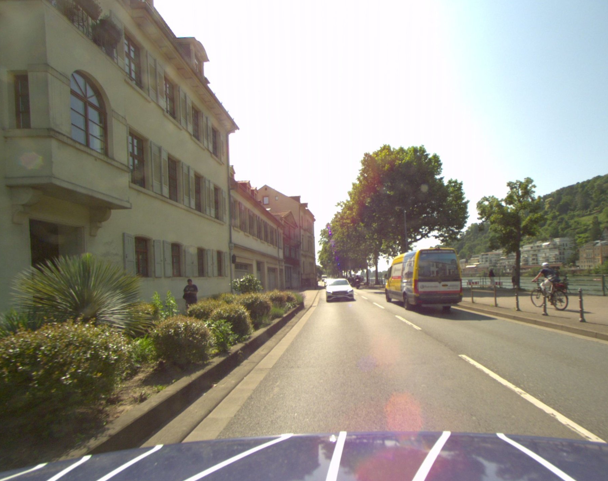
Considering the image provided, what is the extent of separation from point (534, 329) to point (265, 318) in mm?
7775

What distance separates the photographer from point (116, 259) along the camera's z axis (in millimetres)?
10773

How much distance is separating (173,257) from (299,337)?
8179 millimetres

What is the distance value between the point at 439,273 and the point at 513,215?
14028mm

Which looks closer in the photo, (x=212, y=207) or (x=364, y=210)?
(x=212, y=207)

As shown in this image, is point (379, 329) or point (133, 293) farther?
point (379, 329)

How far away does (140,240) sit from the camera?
1203cm

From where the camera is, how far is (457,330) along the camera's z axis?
26.7 ft

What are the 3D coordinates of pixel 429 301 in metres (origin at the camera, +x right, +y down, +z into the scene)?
(4.80, 2.27, 10.92)

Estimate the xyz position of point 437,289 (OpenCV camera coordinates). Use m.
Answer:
(5.09, 1.83, 10.92)

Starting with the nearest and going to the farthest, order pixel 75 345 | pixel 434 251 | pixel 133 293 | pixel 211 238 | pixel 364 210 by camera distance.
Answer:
pixel 75 345 < pixel 133 293 < pixel 434 251 < pixel 211 238 < pixel 364 210

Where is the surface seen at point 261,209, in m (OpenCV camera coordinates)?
(-3.46, -2.54, 27.73)

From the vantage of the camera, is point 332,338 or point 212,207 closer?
point 332,338

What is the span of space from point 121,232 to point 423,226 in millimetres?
23541

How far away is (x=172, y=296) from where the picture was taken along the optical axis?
534 inches

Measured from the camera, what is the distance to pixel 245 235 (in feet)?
76.2

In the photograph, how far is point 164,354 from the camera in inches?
173

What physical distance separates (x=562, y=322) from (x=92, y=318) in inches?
432

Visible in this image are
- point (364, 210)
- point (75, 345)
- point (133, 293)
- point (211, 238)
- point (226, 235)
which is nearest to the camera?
point (75, 345)

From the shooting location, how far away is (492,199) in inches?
814

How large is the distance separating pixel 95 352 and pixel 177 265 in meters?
11.9

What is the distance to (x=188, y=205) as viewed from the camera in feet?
50.6

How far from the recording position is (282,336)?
337 inches
